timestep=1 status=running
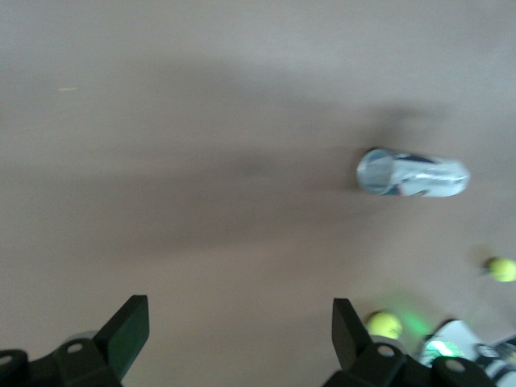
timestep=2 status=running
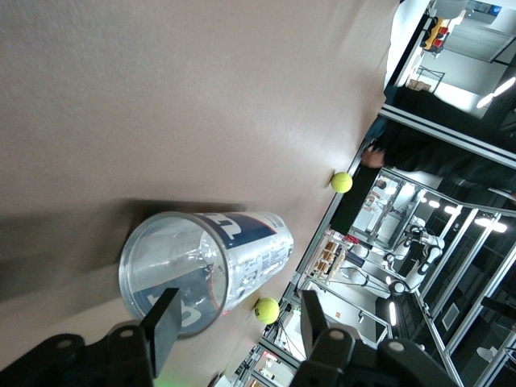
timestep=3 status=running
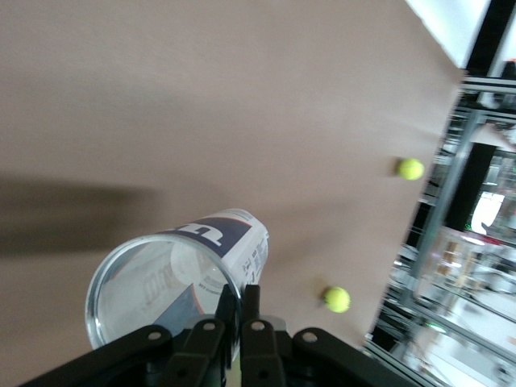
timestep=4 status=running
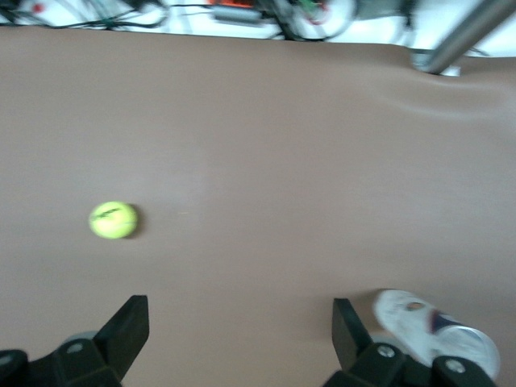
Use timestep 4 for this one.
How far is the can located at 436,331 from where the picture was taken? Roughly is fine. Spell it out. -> four hundred three millimetres
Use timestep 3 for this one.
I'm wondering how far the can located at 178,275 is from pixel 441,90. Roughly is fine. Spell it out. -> one thousand one hundred sixteen millimetres
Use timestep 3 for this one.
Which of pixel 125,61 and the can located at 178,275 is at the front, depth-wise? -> the can located at 178,275
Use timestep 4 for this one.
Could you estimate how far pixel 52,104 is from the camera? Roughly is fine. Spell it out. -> six hundred sixteen millimetres
